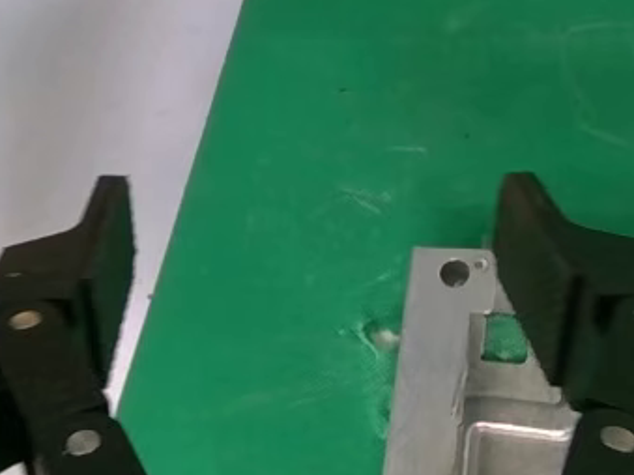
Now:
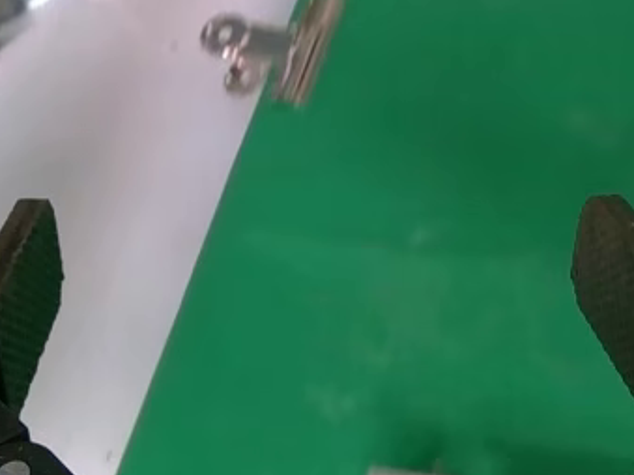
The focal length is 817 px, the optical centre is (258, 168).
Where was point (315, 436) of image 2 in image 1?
[354, 232]
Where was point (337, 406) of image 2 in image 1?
[376, 201]
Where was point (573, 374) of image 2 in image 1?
[623, 144]
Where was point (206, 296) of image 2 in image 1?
[232, 110]
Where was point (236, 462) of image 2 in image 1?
[275, 264]
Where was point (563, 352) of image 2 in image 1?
[612, 123]
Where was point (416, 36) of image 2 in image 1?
out of view
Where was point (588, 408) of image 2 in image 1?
out of view
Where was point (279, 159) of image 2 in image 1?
out of view
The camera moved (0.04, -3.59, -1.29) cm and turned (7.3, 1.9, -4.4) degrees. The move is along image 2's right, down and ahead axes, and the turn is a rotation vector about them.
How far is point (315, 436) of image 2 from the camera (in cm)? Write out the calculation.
In image 1: (354, 232)
Lens distortion: small
Without the rotation = (354, 232) rotated by (-7.3, -1.9, 4.4) degrees = (319, 344)
Shift in y = 344 - 436 = -92 px
Pixels from centre = 344 - 168 = 176 px
Depth = (focal length * move down - pixels from centre * move ahead) / shift = (817 * (-3.59) - 176 * (-1.29)) / (-92) = (-2933.03 - (-227.04)) / (-92) = -2705.99 / (-92) = 29.4 cm
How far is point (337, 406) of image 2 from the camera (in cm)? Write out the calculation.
In image 1: (376, 201)
Lens distortion: small
Without the rotation = (376, 201) rotated by (-7.3, -1.9, 4.4) degrees = (343, 314)
Shift in y = 314 - 406 = -92 px
Pixels from centre = 314 - 168 = 146 px
Depth = (focal length * move down - pixels from centre * move ahead) / shift = (817 * (-3.59) - 146 * (-1.29)) / (-92) = (-2933.03 - (-188.34)) / (-92) = -2744.69 / (-92) = 29.8 cm
